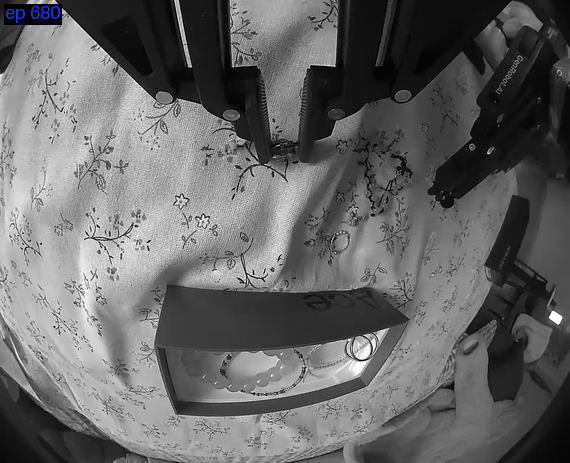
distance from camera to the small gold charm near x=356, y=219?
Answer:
That's 16.6 cm.
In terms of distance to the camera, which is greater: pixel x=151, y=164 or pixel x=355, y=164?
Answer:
Farther: pixel x=355, y=164
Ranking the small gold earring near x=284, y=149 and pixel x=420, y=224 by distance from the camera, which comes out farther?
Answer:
Pixel x=420, y=224 is the farther one.
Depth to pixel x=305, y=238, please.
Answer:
Its depth is about 14.3 cm.
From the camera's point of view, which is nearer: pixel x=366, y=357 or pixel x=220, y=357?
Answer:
Looks like pixel x=220, y=357.
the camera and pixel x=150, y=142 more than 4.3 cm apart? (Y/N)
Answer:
Y
